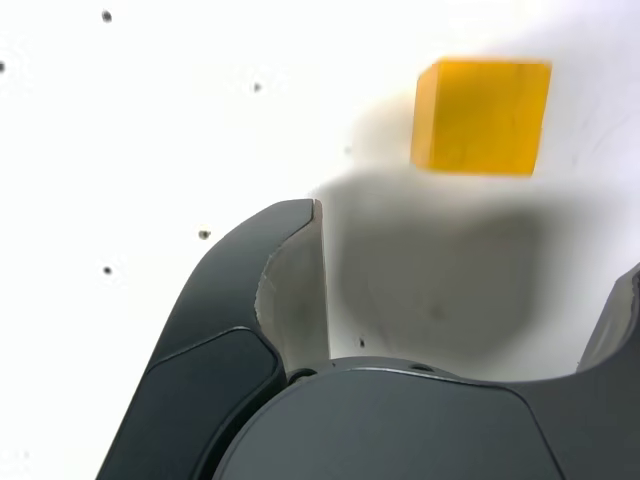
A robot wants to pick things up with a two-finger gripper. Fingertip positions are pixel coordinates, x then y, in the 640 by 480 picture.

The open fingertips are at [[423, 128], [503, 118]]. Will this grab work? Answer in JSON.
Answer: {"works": false, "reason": "too_narrow"}

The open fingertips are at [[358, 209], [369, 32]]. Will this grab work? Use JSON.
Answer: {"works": false, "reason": "misses"}

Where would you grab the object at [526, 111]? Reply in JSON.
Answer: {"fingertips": [[372, 128], [555, 118]]}

